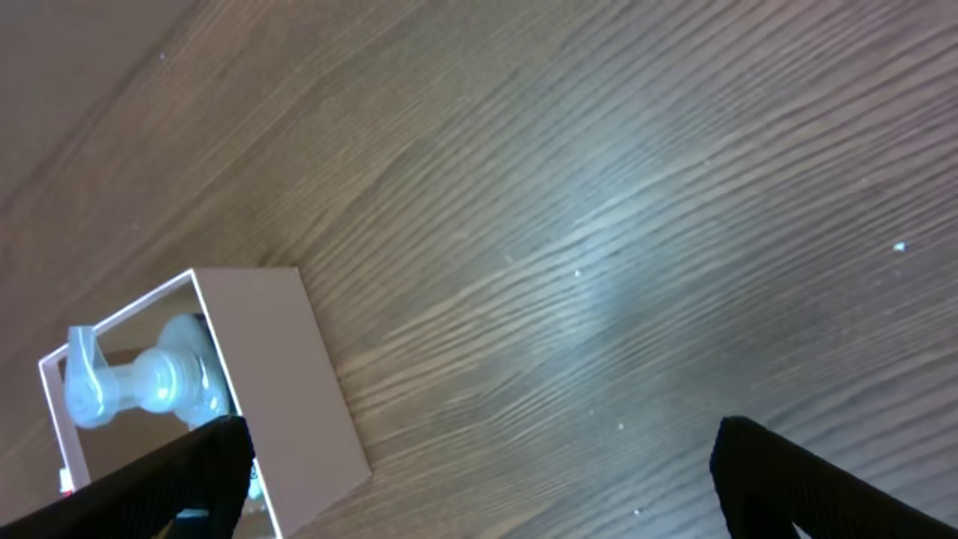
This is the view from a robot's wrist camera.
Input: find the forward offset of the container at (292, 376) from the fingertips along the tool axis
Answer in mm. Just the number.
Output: 222
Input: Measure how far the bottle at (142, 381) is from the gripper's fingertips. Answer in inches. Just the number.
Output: 11.4
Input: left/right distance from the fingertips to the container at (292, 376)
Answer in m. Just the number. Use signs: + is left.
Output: +0.137
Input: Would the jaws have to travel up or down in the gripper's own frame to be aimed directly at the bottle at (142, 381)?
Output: down
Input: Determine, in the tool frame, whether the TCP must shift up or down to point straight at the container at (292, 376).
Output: down
